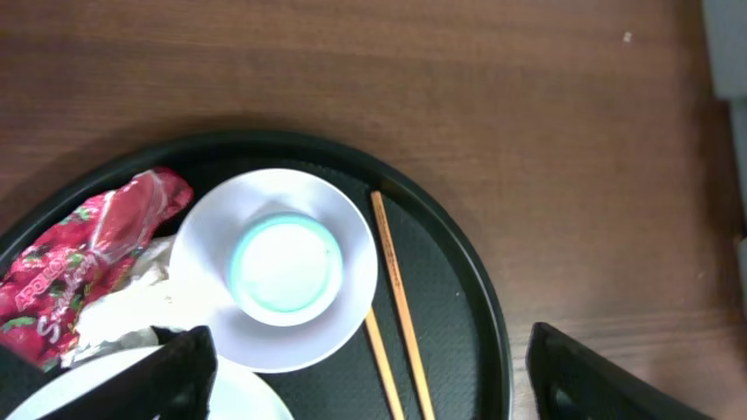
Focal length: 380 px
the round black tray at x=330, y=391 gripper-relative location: left by 3.1 centimetres / down by 16.6 centimetres / forward by 11.7 centimetres
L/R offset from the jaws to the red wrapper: left by 18.5 centimetres
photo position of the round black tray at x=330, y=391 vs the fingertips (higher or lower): lower
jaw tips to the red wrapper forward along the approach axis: 11.9 centimetres
